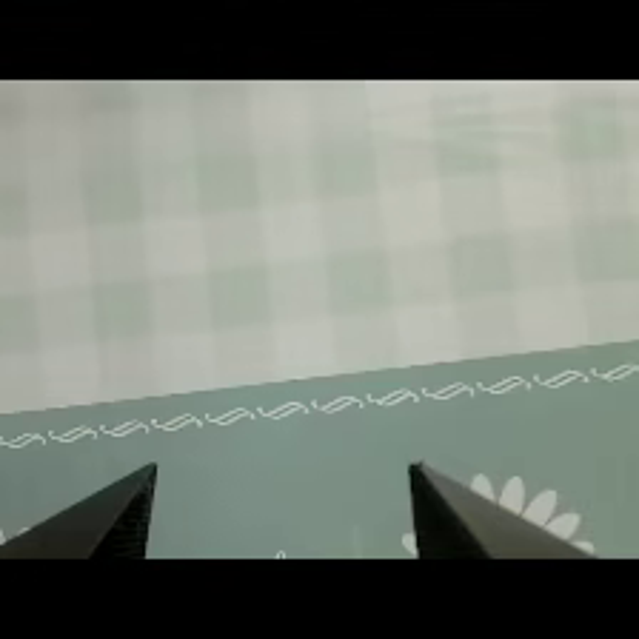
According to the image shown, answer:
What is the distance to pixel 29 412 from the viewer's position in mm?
432

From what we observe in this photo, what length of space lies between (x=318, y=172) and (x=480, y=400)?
180mm

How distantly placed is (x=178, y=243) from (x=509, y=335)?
0.724 feet

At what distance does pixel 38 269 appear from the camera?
1.439 ft

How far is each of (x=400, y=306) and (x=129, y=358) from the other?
179mm

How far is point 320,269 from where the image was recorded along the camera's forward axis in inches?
16.67

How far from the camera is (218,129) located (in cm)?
43.4

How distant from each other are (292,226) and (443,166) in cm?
10.4

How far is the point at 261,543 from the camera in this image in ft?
1.348

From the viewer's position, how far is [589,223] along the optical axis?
16.18 inches

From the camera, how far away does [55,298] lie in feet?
1.431

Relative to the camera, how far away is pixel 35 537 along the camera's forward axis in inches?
5.49

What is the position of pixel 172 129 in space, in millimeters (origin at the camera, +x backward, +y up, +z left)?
(-436, 151, 70)

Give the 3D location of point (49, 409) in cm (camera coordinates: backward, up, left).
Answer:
(-43.1, -3.6, 15.0)

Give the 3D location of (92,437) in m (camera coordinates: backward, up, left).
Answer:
(-0.426, -0.054, 0.120)

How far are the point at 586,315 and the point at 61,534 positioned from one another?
0.363 metres

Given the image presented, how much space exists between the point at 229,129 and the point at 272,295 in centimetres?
11.4

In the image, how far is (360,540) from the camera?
406 millimetres
